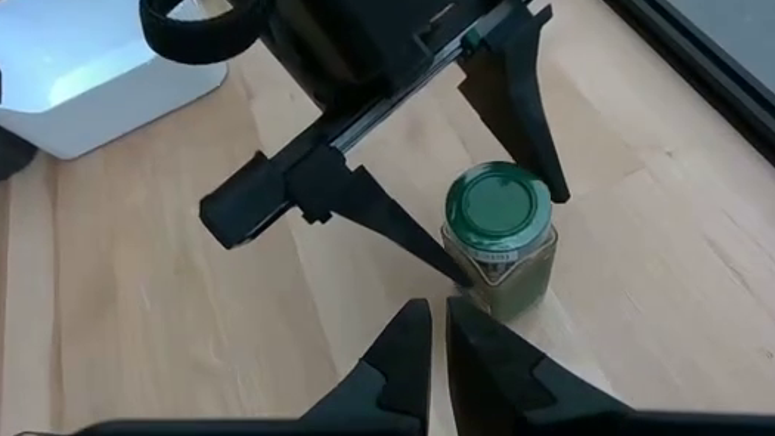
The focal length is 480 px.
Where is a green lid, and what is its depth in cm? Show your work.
Position in the image: (498, 206)
Endpoints: (446, 209), (551, 209)
Span in the image = 551 - 446 = 105 px
Real span ≈ 4.3 cm
Distance = focal length * real span / span in the image = 480 * 4.3 / 105 = 19.7 cm
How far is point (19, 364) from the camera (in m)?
0.346
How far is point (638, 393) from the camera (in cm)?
25.3
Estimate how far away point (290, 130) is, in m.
0.391
